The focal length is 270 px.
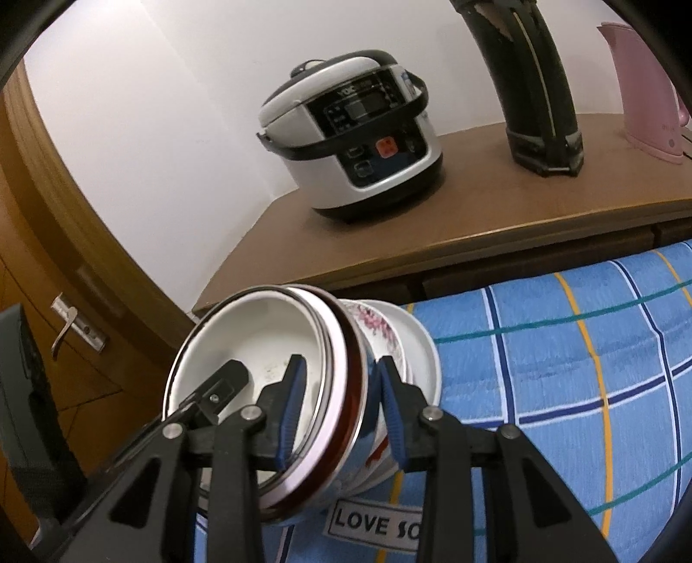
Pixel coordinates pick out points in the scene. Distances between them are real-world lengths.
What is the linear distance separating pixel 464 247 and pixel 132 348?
643 millimetres

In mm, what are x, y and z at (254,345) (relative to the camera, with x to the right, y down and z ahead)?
(-51, 30, 155)

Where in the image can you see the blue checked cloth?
[562,346]

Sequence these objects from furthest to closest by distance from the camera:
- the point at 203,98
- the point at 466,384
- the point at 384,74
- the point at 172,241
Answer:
1. the point at 203,98
2. the point at 172,241
3. the point at 384,74
4. the point at 466,384

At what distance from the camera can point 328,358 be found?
9.3 cm

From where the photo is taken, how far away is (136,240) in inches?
13.18

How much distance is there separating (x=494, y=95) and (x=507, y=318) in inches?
20.03

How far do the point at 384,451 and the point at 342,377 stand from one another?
0.093 meters

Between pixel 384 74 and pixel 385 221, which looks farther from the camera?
pixel 385 221

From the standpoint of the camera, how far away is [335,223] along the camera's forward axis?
37.0 cm

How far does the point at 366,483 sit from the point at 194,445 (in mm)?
134

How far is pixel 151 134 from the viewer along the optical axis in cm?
35.2

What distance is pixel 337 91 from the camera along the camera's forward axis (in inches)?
8.25

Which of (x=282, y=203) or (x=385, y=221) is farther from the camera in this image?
(x=282, y=203)

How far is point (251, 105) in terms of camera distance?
1.615 feet

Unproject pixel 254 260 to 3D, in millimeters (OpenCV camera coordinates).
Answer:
(-141, -61, 429)

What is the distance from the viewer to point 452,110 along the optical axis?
1.376 feet

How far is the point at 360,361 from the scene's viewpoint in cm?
9.3
